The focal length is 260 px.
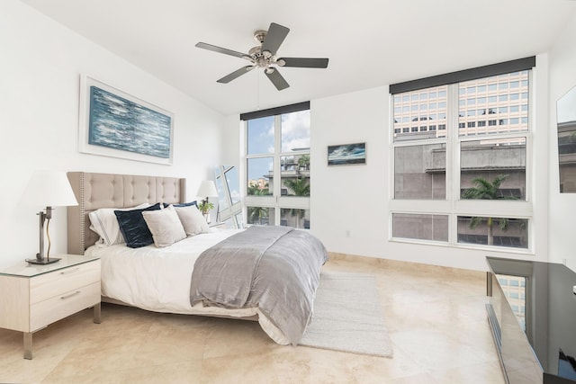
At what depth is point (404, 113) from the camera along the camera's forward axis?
4035 mm

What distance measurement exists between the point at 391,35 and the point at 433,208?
2420 mm

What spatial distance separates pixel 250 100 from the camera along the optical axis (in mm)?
4574

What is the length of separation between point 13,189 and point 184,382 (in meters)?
2.14

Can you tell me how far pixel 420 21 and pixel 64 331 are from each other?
419 centimetres

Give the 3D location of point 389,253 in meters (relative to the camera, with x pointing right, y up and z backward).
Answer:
(1.59, -0.96, -4.05)

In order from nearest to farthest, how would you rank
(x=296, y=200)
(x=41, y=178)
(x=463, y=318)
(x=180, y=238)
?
(x=41, y=178)
(x=463, y=318)
(x=180, y=238)
(x=296, y=200)

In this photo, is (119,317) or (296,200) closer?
(119,317)

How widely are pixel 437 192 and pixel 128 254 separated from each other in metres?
3.99

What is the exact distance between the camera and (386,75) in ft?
11.9

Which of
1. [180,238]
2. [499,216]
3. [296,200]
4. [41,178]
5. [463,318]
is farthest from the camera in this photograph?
[296,200]

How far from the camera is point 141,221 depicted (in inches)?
108

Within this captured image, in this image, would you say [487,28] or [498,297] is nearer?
[498,297]

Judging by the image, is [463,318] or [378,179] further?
[378,179]

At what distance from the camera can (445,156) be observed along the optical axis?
3.75 meters

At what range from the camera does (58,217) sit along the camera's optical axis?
2.53m

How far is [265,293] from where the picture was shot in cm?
197

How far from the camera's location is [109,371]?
1.69 m

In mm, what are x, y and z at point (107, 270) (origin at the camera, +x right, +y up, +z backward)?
(-1677, -728, -2393)

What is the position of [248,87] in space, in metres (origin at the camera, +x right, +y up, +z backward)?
(-0.61, 1.64, -4.03)

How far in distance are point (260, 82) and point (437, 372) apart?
150 inches

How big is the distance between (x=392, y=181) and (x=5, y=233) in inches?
177

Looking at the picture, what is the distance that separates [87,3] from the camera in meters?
2.23
